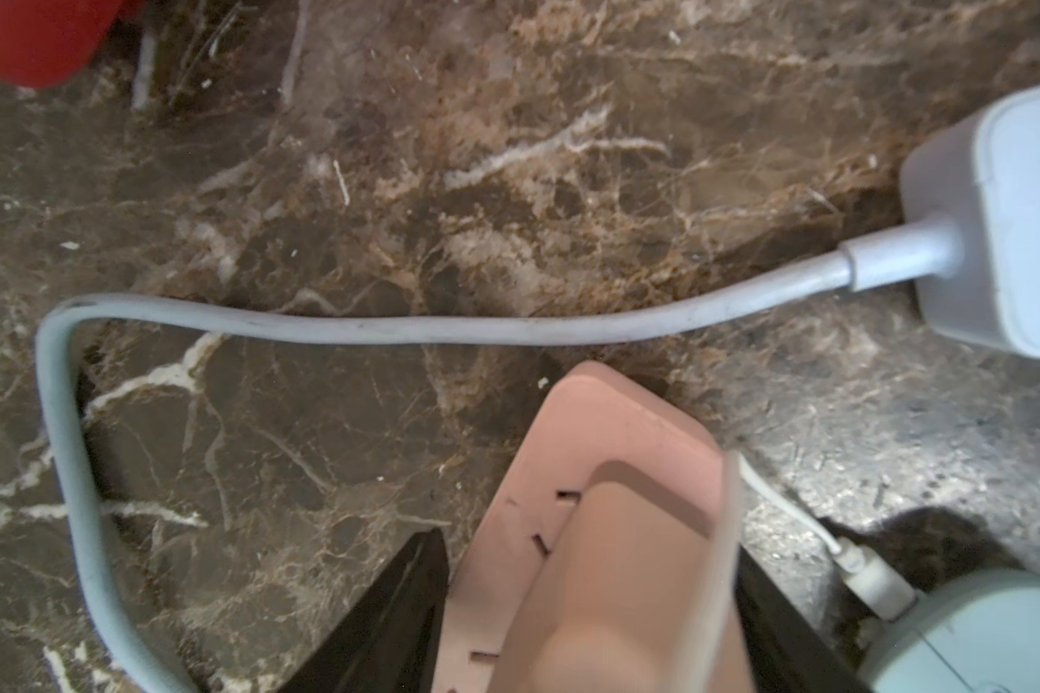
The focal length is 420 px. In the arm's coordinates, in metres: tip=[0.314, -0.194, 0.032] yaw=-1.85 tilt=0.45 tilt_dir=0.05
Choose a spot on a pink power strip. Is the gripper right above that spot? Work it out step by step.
Pink power strip: pixel (600, 450)
Where the gripper would land: (570, 555)
Error right in the picture ≈ 0.007 m
Error up in the picture ≈ 0.025 m
Picture right, in the arm's axes = (cos(yaw), sin(yaw)) = (cos(-1.85), sin(-1.85)) = (-0.276, -0.961)
Picture up, in the arm's axes = (-sin(yaw), cos(yaw)) = (0.961, -0.276)
Move = error right × picture right + error up × picture up = 0.007 × (-0.276, -0.961) + 0.025 × (0.961, -0.276) = (0.022, -0.014) m
New position = tip + move = (0.314, -0.194) + (0.022, -0.014) = (0.336, -0.208) m
Distance to move = √(0.022² + (-0.014)²) = 0.026 m
Lined up (within 0.02 m)? 0.026 ≥ 0.02, so no
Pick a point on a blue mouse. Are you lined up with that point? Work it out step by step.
Blue mouse: pixel (1015, 637)
Where the gripper would land: (570, 555)
Error right in the picture ≈ 0.090 m
Error up in the picture ≈ -0.008 m
Picture right, in the arm's axes = (cos(yaw), sin(yaw)) = (cos(-1.85), sin(-1.85)) = (-0.276, -0.961)
Picture up, in the arm's axes = (-sin(yaw), cos(yaw)) = (0.961, -0.276)
Move = error right × picture right + error up × picture up = 0.090 × (-0.276, -0.961) + (-0.008) × (0.961, -0.276) = (-0.033, -0.084) m
New position = tip + move = (0.314, -0.194) + (-0.033, -0.084) = (0.281, -0.278) m
Distance to move = √((-0.033)² + (-0.084)²) = 0.090 m
Lined up (within 0.02 m)? 0.090 ≥ 0.02, so no
